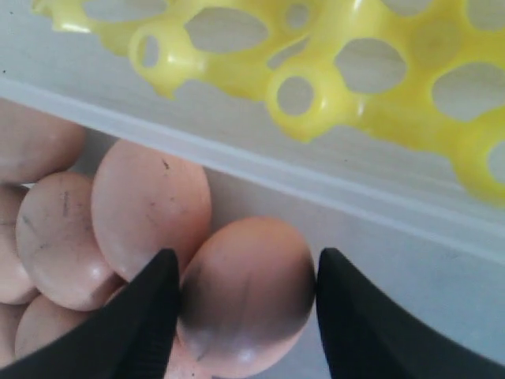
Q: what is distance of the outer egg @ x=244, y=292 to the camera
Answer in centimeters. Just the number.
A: 10.8
